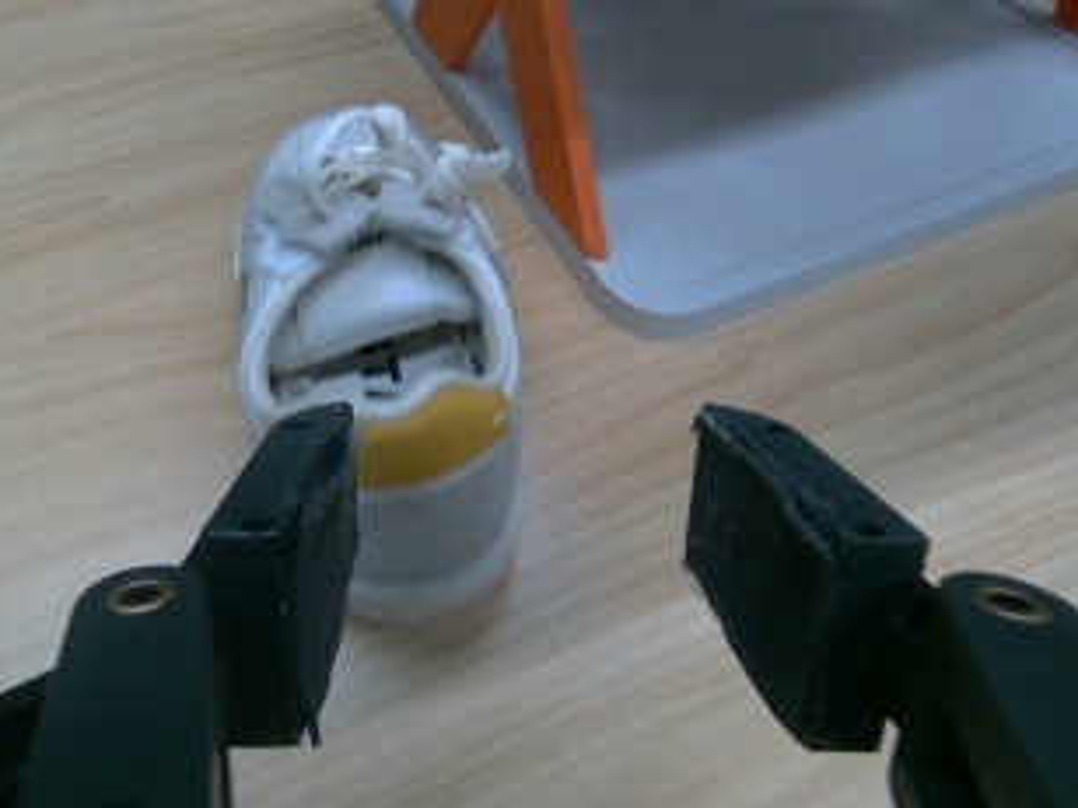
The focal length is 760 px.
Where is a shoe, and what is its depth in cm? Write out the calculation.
Pixel: (376, 323)
Endpoints: (364, 110), (392, 620)
Apparent size = sqrt((392 - 364)^2 + (620 - 110)^2) = 511 px
Physical size: about 11.9 cm
Depth = focal length * physical size / apparent size = 760 * 11.9 / 511 = 17.7 cm
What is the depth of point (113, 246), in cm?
25.7
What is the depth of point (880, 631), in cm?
7.2
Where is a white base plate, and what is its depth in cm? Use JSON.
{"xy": [820, 131], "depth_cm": 27.6}
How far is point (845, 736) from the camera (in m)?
0.075
